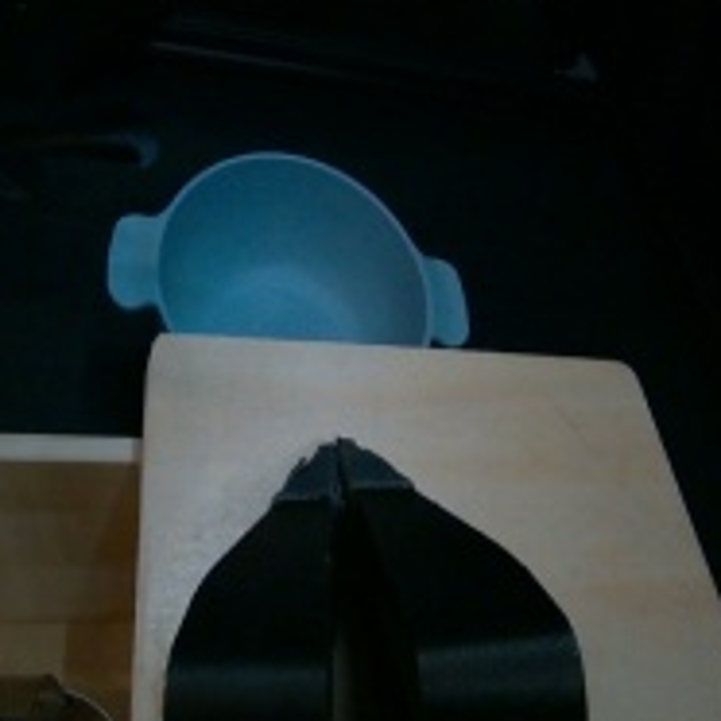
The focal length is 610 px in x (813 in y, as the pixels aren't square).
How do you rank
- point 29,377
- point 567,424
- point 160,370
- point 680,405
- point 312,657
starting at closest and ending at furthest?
point 312,657, point 160,370, point 567,424, point 29,377, point 680,405

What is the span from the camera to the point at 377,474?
0.402 feet

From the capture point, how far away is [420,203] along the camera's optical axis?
0.395 meters

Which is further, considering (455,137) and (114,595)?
(455,137)

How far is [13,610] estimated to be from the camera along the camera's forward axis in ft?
0.618

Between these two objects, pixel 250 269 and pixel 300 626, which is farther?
pixel 250 269

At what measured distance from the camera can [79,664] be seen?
0.638 ft

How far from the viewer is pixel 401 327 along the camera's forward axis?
0.889 ft

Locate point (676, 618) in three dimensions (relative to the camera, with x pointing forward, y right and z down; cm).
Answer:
(15.2, 7.7, 4.7)

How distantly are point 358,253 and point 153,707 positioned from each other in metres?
0.217

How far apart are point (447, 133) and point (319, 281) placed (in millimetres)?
180

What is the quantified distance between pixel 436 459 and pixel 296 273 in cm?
17.4

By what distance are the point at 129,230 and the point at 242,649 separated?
197 mm

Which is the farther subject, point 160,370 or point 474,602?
point 160,370

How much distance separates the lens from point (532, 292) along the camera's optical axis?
37.9 centimetres

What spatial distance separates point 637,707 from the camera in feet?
0.450

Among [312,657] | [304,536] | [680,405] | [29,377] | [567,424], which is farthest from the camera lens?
[680,405]

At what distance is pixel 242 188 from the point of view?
28.9 centimetres

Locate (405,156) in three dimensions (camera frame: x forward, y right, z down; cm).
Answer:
(41.6, 2.9, -10.1)

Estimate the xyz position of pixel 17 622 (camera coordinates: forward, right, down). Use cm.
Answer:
(19.4, -11.8, 6.7)

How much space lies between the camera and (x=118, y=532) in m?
0.167

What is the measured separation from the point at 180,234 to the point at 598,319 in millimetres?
254

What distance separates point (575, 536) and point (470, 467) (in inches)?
1.13
